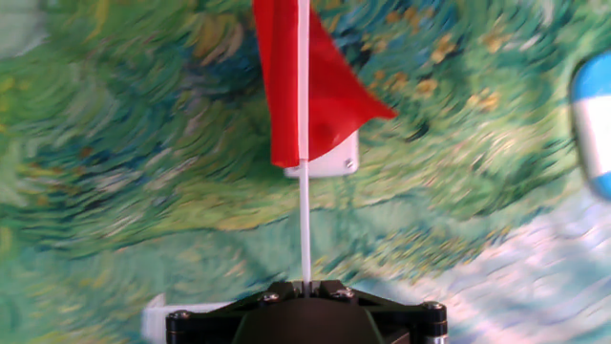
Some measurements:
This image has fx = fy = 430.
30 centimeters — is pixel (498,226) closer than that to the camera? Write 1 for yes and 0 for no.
0
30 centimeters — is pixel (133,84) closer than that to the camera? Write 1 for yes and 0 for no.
0
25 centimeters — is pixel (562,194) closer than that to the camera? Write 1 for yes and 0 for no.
0
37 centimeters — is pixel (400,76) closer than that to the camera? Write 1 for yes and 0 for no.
0
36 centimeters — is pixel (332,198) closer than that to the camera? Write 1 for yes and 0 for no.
0
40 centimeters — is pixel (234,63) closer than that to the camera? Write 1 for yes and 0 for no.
0
